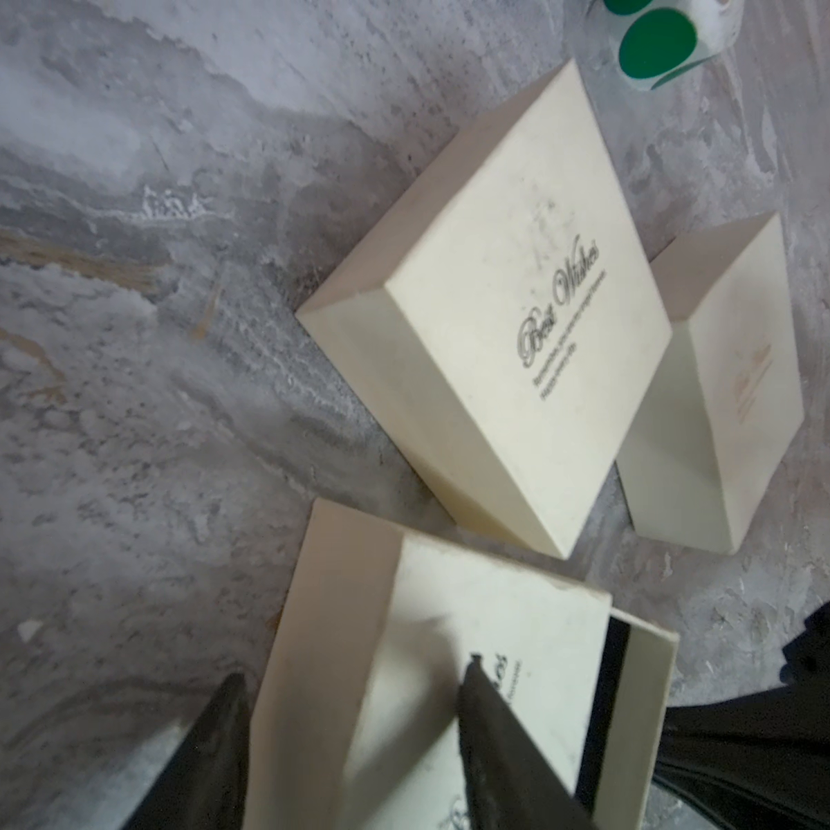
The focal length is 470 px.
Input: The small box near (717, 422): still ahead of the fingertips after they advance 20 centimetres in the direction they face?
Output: Nope
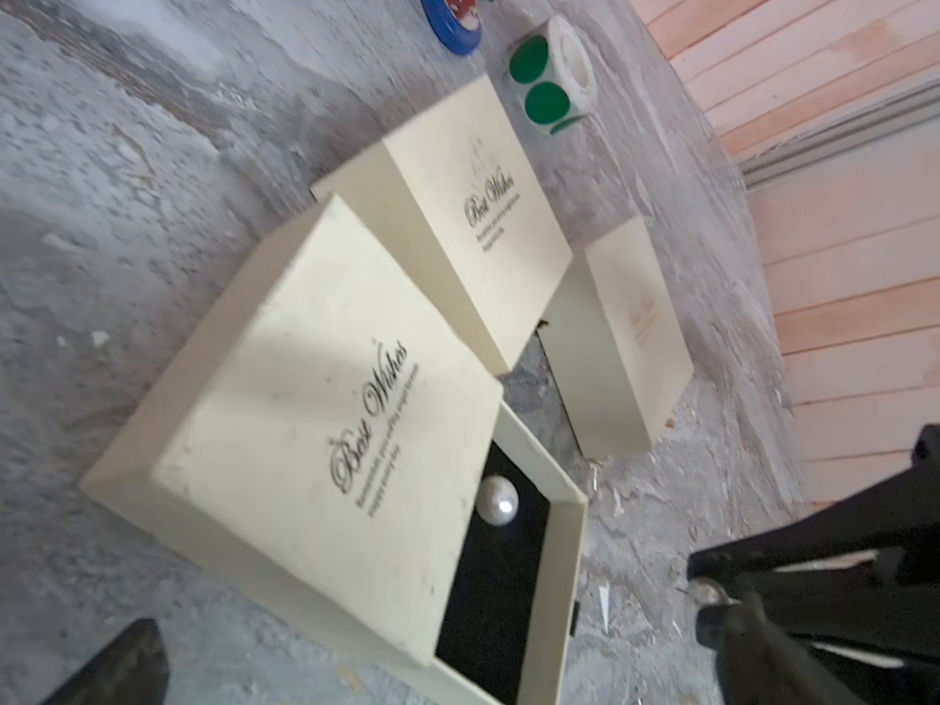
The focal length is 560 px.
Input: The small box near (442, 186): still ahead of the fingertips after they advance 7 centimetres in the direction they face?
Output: Yep
